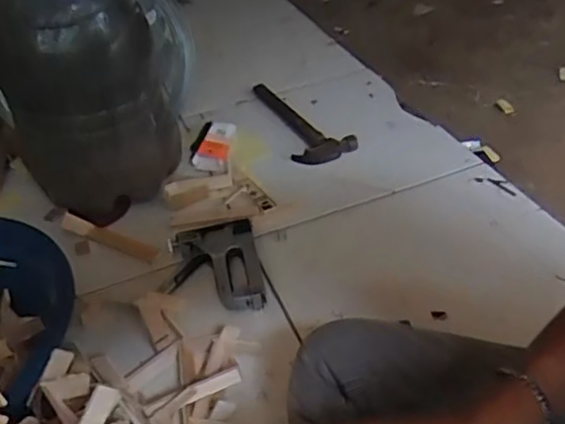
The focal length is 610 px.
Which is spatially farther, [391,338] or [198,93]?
[198,93]

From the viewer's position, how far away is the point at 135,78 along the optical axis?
2.647ft

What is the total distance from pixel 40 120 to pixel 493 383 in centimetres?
64.0

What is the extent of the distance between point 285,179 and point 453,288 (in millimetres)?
334

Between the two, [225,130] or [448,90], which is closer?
[225,130]

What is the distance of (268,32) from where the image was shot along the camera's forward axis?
1408 millimetres

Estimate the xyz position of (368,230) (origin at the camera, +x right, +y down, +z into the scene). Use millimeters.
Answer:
(122, 26, 866)

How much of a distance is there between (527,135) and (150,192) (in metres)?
0.761

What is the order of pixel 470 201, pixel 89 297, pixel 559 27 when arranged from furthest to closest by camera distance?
pixel 559 27
pixel 470 201
pixel 89 297

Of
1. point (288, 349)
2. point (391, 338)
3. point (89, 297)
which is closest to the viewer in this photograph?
point (391, 338)

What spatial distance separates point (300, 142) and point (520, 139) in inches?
19.19

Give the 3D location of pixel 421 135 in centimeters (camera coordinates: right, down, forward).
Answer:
(23.8, -13.1, 104.1)

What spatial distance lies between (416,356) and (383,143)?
554 millimetres

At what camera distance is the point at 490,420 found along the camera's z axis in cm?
37.3

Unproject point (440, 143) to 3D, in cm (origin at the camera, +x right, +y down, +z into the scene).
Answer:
(26.3, -11.5, 101.0)

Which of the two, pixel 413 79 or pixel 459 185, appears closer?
pixel 459 185

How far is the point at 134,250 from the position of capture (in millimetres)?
866

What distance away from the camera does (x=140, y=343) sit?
0.722m

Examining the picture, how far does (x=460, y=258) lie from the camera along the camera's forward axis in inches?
31.24

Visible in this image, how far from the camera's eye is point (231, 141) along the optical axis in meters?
1.037

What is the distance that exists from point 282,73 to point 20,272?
70.6 cm

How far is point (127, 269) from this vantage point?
2.743 ft

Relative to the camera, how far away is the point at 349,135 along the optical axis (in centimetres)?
101.8
